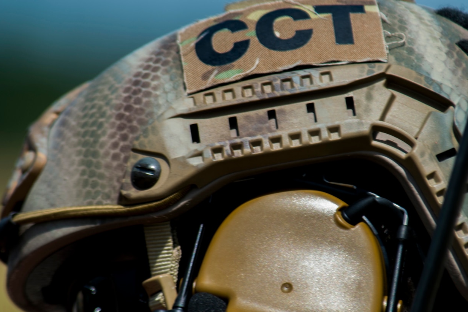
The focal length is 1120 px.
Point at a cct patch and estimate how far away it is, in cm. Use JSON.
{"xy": [280, 39], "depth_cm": 51.0}
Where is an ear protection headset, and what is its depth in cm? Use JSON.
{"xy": [293, 304], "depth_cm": 47.0}
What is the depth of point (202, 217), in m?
0.508
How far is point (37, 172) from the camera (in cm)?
53.6
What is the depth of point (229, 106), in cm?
49.8
